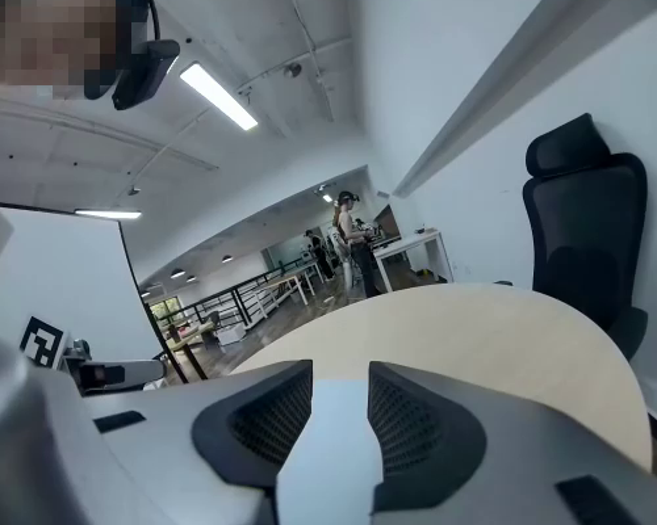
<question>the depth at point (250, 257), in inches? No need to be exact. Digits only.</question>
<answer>188</answer>
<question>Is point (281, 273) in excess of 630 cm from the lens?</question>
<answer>no</answer>
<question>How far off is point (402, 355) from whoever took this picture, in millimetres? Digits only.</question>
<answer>403</answer>
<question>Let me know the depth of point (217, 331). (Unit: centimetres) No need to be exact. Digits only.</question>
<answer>374</answer>
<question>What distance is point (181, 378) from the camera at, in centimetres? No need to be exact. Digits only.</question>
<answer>101</answer>
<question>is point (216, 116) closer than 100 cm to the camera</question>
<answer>no</answer>
